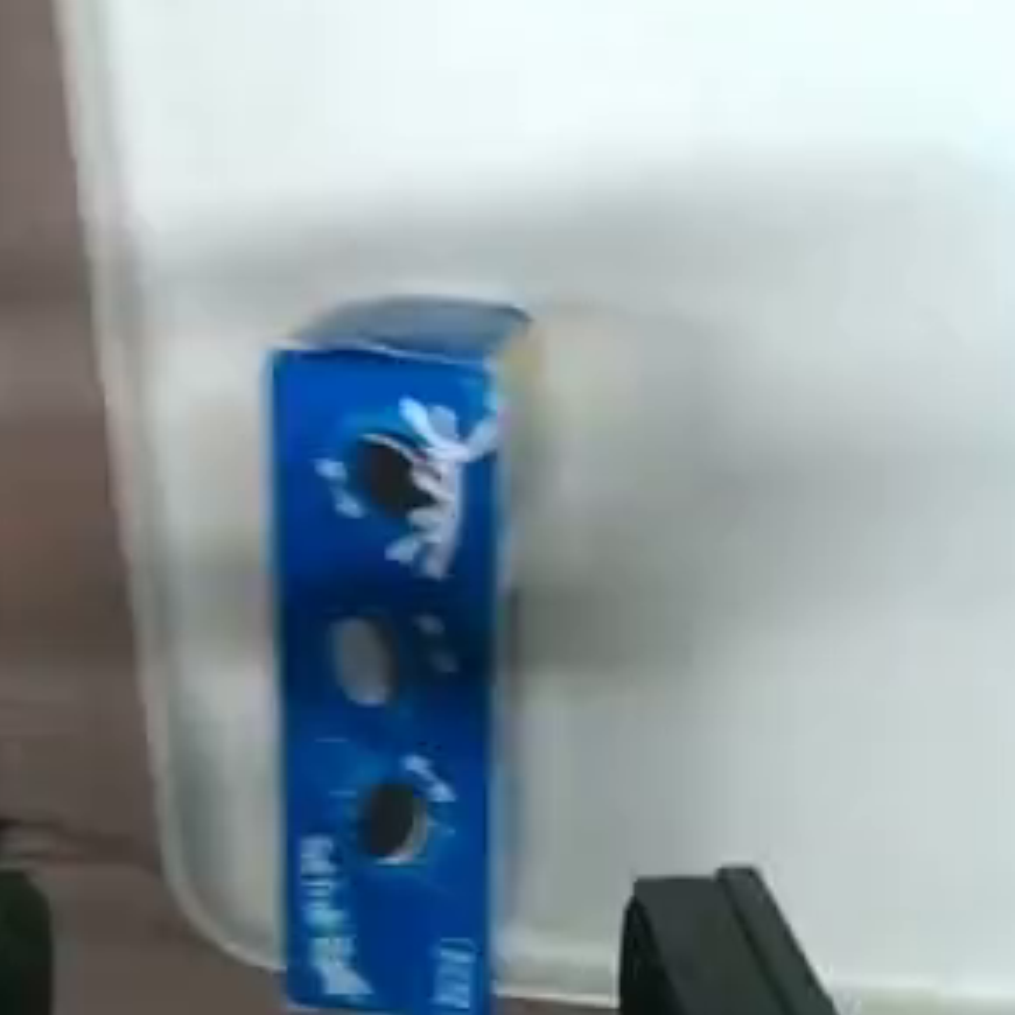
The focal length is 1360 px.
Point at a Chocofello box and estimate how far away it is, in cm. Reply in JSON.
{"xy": [393, 411], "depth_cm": 30.3}
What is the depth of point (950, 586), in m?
0.347
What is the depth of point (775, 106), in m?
0.326
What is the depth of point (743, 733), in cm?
37.2
